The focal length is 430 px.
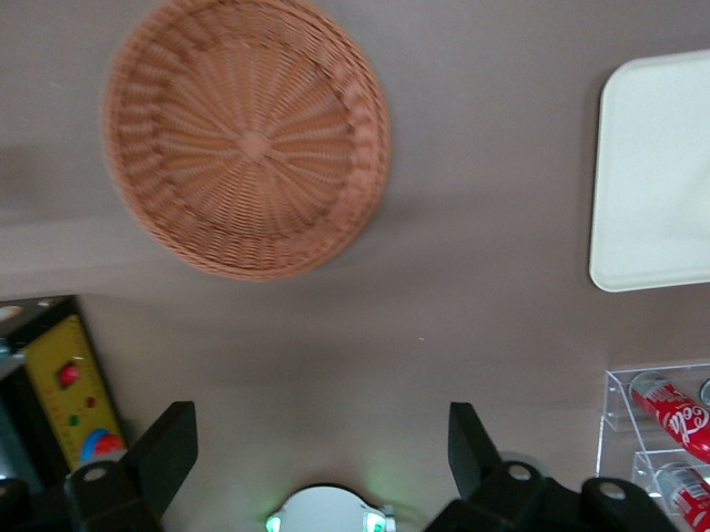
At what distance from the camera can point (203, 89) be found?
0.464 metres

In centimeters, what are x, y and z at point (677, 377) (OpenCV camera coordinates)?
(42.8, 14.2, 57.4)

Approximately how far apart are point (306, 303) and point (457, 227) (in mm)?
212

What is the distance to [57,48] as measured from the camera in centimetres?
45.6

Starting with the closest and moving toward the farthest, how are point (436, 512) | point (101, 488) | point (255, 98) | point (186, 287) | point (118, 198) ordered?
point (101, 488), point (255, 98), point (118, 198), point (186, 287), point (436, 512)

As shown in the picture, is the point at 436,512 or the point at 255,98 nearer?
the point at 255,98

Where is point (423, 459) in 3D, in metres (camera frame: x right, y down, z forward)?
(0.098, 0.282, 0.643)

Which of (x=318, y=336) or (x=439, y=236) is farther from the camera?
(x=318, y=336)

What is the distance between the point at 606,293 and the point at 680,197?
0.137 m

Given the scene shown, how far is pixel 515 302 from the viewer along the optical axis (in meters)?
0.553

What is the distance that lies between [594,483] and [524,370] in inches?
20.67

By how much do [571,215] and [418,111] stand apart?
0.222 meters

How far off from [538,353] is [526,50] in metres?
0.372

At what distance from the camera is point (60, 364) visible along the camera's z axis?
0.522 m

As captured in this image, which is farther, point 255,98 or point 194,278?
point 194,278

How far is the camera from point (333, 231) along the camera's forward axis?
474 millimetres

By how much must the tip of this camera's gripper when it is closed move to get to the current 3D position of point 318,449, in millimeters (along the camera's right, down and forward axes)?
(-46, 213, 476)

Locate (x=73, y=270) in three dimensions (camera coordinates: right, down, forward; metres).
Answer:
(-0.363, -0.001, 0.546)

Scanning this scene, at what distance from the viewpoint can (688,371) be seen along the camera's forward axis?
0.575 metres

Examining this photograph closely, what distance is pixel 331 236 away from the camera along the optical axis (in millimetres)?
472

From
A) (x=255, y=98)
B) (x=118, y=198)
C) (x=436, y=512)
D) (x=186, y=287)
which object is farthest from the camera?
(x=436, y=512)

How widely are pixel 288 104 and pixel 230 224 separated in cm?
15.2

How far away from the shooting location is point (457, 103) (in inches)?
18.54

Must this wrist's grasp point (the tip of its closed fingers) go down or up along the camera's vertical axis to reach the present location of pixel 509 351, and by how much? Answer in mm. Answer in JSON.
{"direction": "down", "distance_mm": 55}

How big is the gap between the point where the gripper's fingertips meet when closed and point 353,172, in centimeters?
34.8

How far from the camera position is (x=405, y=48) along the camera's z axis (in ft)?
1.485

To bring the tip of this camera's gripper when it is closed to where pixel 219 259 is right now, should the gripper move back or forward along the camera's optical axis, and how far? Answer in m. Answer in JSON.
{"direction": "forward", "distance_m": 0.317}
